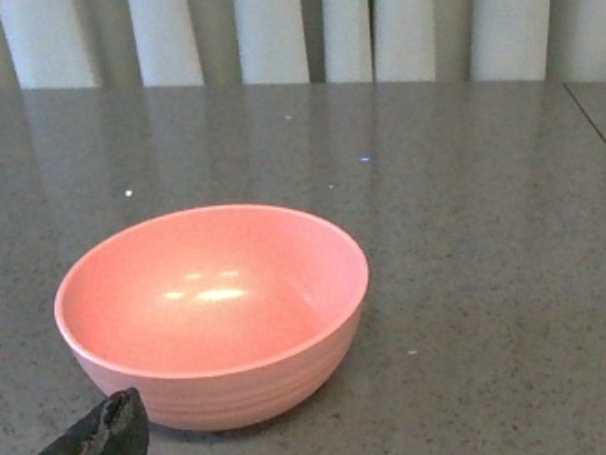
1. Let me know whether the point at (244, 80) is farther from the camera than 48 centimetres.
yes
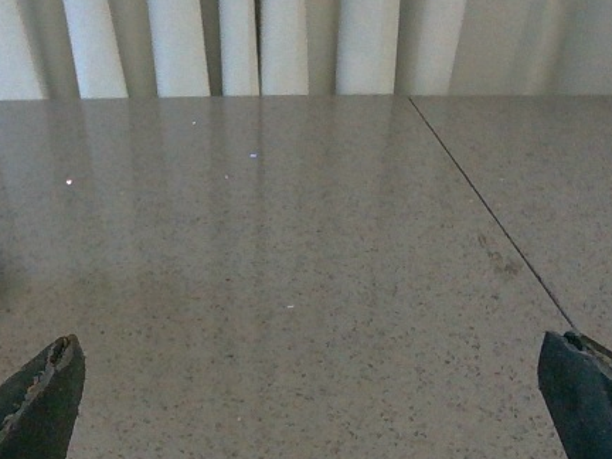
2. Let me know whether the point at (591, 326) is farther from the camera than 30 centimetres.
yes
